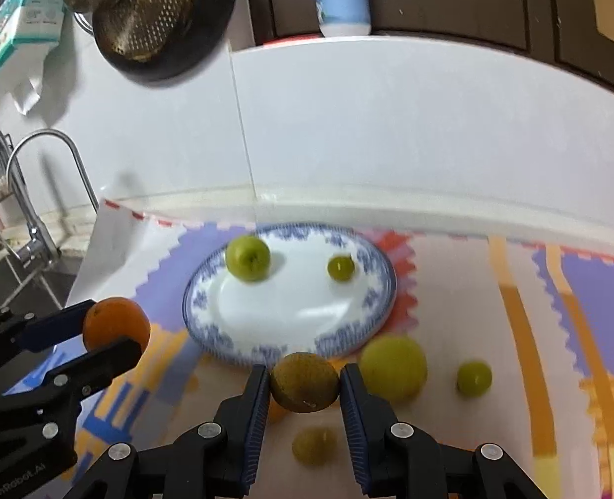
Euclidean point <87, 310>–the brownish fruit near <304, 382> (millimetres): 135
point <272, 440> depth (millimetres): 181
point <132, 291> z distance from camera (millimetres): 344
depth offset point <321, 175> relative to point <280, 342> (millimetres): 126
